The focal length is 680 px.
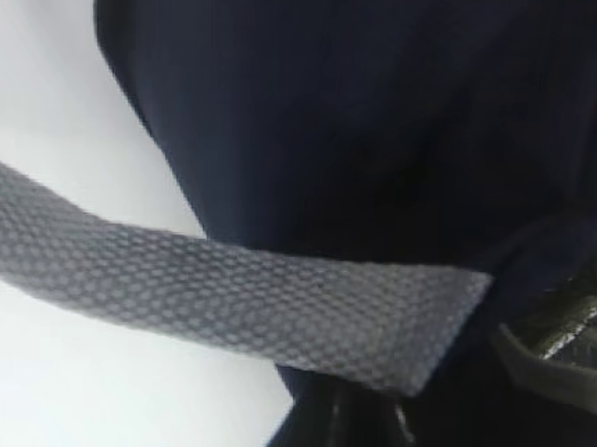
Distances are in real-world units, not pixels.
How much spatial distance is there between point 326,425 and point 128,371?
0.521ft

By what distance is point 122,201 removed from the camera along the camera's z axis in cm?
23.1

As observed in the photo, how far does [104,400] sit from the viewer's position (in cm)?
23.4

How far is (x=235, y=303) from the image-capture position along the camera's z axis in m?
0.11

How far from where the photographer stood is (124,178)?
0.23 meters

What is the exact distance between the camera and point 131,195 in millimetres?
232

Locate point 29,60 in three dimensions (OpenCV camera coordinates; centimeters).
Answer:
(-8.3, -5.1, 22.1)

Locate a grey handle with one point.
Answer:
[185,282]

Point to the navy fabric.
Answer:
(433, 97)

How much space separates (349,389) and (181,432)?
156 millimetres

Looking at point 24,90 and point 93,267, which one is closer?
point 93,267

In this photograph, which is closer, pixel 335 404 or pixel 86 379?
pixel 335 404

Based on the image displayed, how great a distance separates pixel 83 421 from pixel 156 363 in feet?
0.10

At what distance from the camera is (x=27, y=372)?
0.23 metres

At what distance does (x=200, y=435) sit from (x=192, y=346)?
0.104 ft

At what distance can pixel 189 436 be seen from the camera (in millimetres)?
242

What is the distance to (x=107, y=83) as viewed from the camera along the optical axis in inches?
8.91

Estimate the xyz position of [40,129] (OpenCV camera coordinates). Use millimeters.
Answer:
(-81, -29, 223)

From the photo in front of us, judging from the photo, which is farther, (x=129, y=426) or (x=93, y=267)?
(x=129, y=426)
